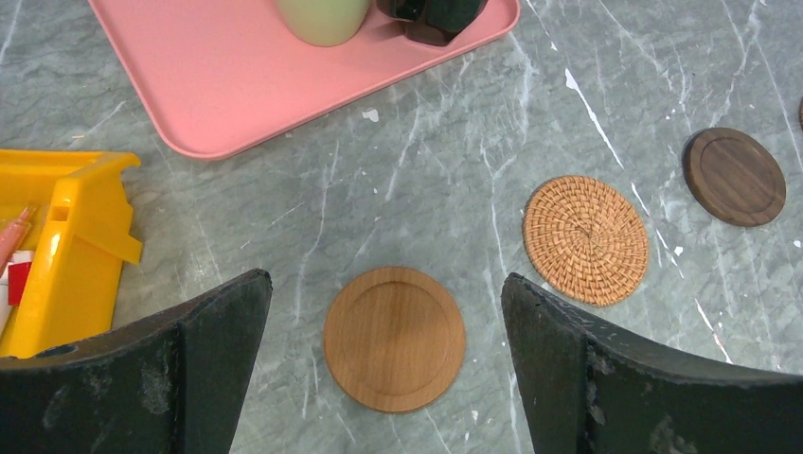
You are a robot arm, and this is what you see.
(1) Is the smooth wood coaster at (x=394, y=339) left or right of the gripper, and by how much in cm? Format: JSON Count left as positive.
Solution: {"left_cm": -0.2}
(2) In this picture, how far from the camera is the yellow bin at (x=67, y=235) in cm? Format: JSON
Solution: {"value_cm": 18.1}
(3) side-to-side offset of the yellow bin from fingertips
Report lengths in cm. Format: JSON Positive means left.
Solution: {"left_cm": 14.4}
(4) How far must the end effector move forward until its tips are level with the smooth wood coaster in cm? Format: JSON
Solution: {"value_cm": 2.8}
